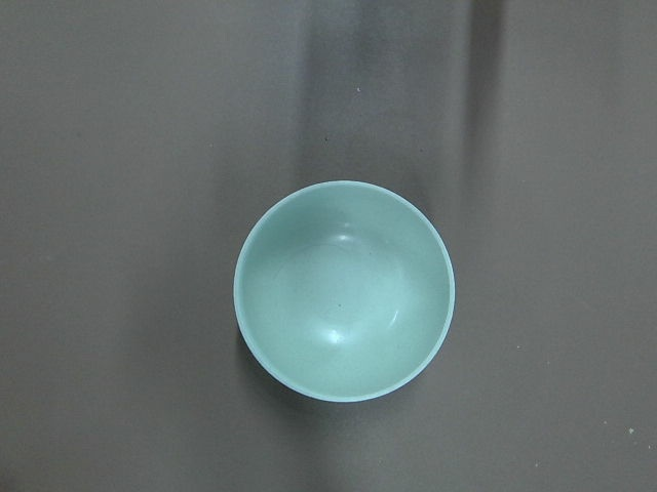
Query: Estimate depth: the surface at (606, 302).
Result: 0.345 m.
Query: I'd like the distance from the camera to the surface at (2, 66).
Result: Around 0.352 m.
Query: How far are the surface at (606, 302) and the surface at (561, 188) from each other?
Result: Close to 0.090 m.
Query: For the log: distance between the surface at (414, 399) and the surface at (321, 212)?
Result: About 0.150 m apart.
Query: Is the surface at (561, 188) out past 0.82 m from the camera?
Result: No.
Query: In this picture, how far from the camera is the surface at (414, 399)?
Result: Estimated at 0.341 m.
